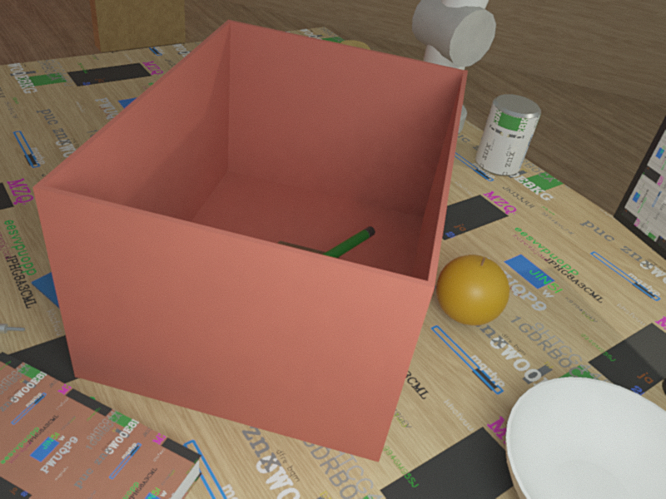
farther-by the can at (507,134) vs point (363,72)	18 cm
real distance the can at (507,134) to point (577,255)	22 cm
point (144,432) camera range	52 cm
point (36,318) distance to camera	64 cm
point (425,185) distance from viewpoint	83 cm
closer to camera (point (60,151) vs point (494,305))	Point (494,305)
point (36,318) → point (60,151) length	33 cm
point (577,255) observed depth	84 cm
